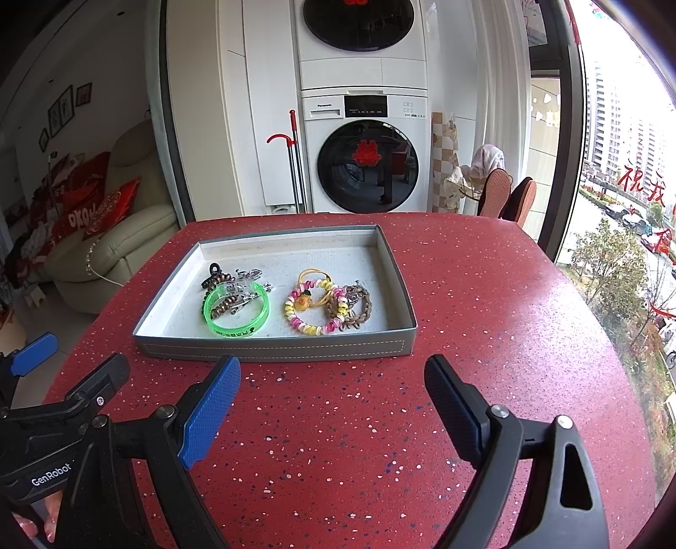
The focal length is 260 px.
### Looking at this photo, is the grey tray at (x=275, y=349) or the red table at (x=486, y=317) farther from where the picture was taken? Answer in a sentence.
Between the grey tray at (x=275, y=349) and the red table at (x=486, y=317), the greater distance from the camera belongs to the red table.

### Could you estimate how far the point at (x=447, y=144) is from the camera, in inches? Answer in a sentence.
The estimated depth of the point at (x=447, y=144) from the camera is 42.2 inches.

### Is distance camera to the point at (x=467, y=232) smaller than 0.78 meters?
yep

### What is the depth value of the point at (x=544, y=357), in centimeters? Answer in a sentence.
The distance between the lens and the point at (x=544, y=357) is 19.8 centimeters.

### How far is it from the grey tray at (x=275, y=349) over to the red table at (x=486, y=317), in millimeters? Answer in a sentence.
The real-world distance between the grey tray at (x=275, y=349) and the red table at (x=486, y=317) is approximately 228 millimeters.

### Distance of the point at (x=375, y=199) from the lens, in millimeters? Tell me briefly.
The depth of the point at (x=375, y=199) is 1241 millimeters.

